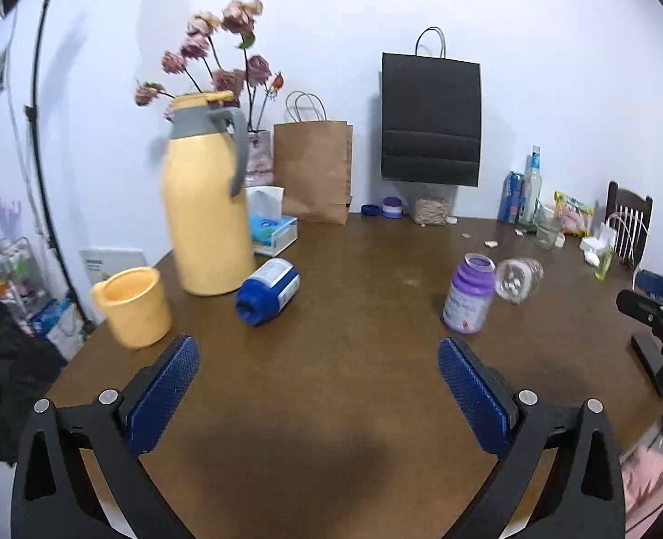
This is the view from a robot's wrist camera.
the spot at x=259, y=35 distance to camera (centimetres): 56.9
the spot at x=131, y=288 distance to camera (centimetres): 33.8
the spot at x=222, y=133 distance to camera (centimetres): 35.3
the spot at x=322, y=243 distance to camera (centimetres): 62.3
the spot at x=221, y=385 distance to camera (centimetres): 28.3
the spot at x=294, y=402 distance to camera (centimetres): 27.1
